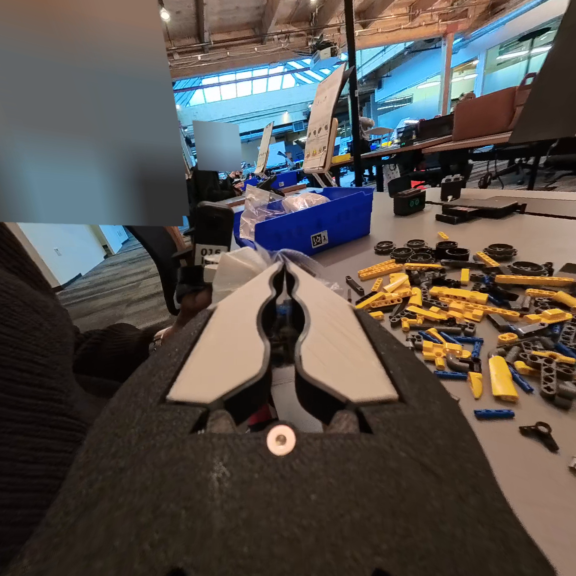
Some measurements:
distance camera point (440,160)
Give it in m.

2.101m

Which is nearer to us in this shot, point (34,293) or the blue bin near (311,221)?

point (34,293)

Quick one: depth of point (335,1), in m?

4.389m

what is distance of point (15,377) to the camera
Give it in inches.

6.3in

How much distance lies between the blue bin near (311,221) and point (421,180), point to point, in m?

2.958m

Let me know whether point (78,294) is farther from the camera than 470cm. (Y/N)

N

